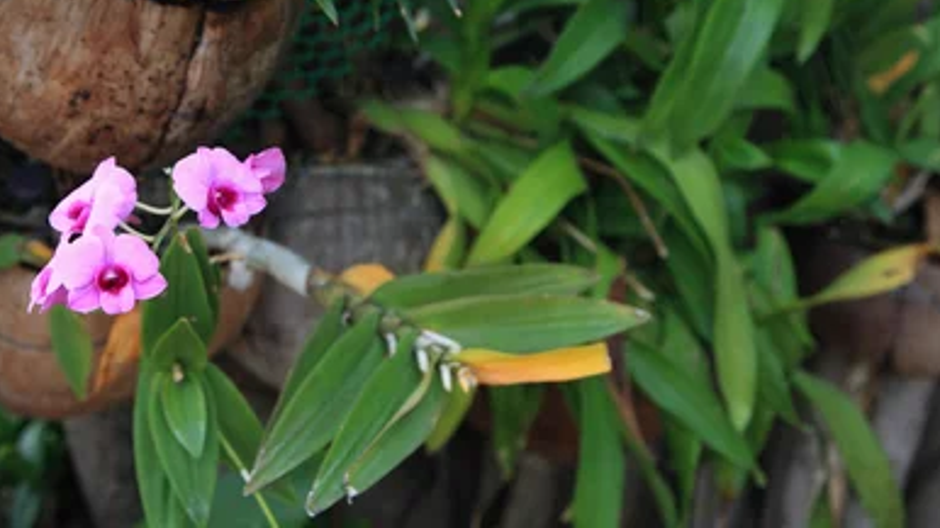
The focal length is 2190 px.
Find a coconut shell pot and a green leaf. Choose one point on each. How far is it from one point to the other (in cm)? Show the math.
Coconut shell pot: at (88, 59), depth ≈ 74.5 cm
Green leaf: at (527, 322), depth ≈ 73.4 cm
Difference across the image ≈ 17.3 cm
Depth difference = 74.5 − 73.4 = 1.1 cm
Total distance = √(difference across the image² + depth difference²) = √(17.3² + 1.1²) = 17.3 cm
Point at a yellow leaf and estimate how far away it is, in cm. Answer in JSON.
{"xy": [536, 366], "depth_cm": 73.9}
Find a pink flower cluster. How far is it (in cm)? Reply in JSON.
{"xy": [130, 256], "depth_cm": 64.1}
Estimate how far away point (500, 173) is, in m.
0.910
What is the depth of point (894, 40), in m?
0.965
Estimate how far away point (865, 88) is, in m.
0.979
